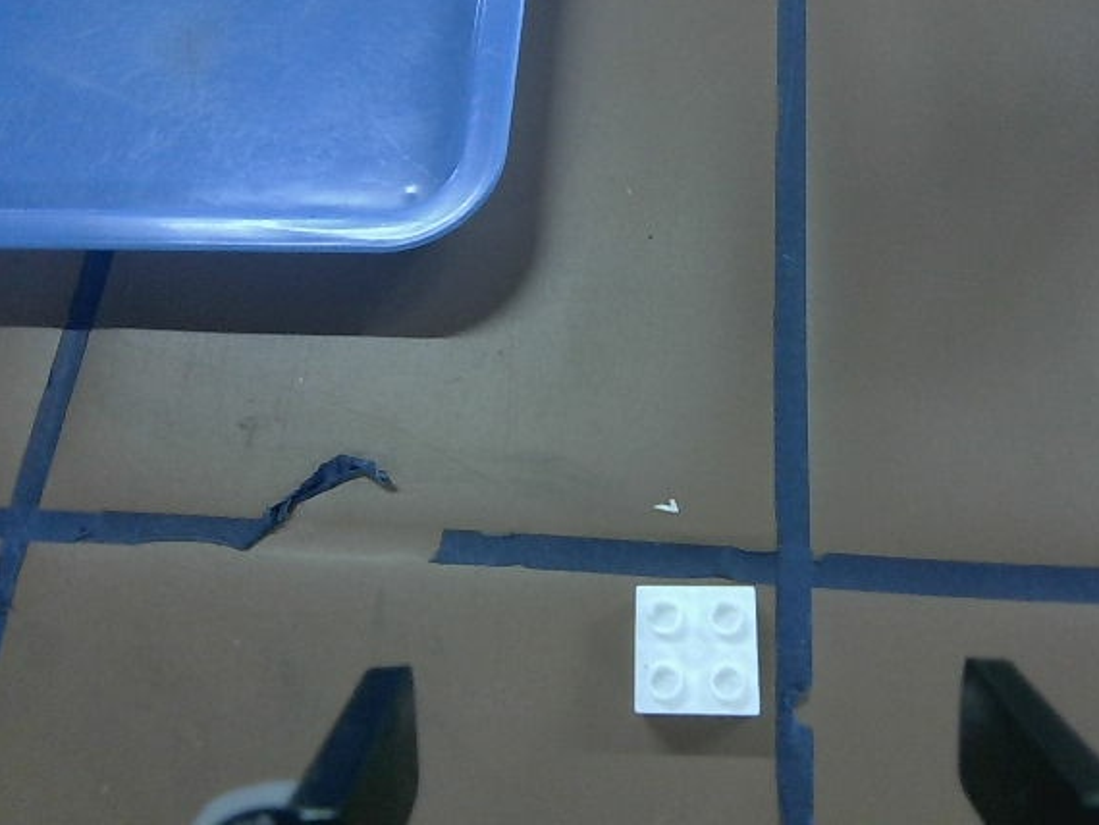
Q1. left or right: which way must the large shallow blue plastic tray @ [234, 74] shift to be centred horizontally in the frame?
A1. right

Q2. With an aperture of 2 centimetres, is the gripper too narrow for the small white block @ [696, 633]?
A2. Yes.

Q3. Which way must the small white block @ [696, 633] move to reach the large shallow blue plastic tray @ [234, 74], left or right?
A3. left

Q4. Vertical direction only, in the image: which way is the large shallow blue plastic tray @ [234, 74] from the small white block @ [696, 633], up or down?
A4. up

